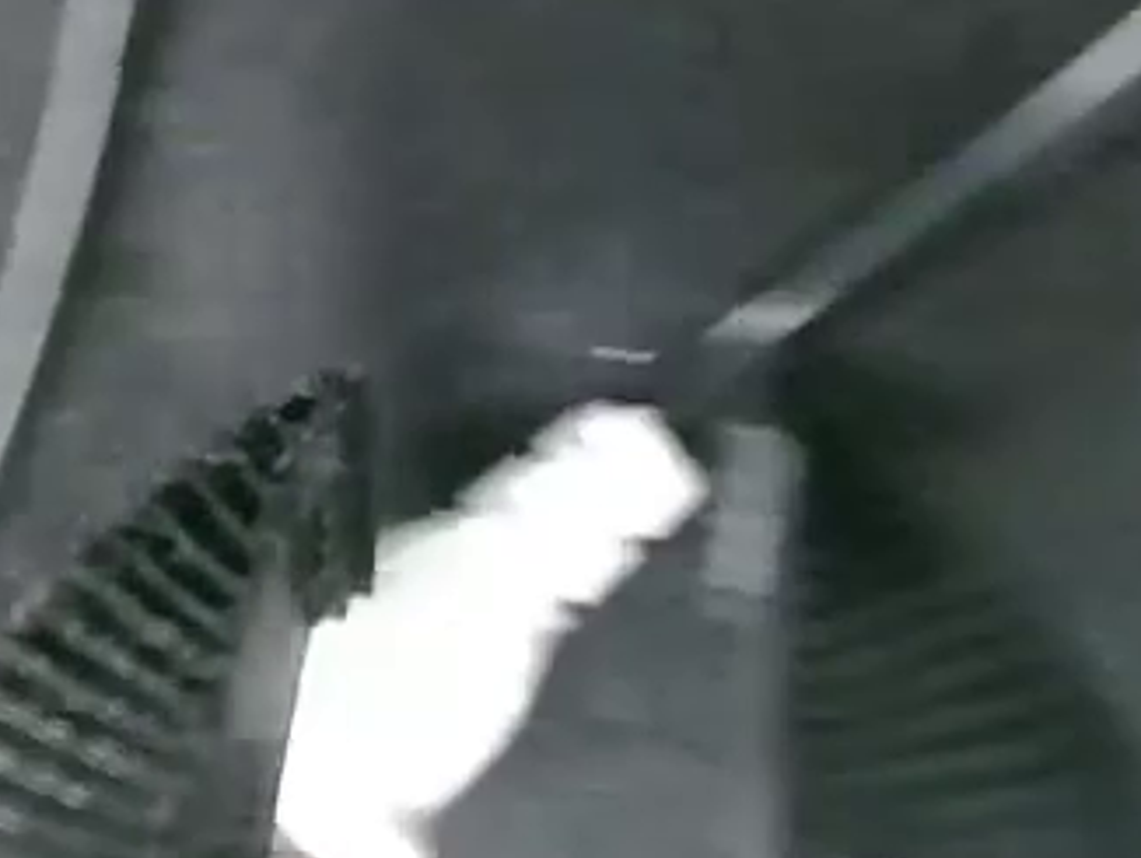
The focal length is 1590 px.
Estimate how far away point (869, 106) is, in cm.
10.4
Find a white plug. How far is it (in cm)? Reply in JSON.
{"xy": [418, 688], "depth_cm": 12.0}
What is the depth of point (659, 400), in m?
0.115
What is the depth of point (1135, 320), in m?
0.105
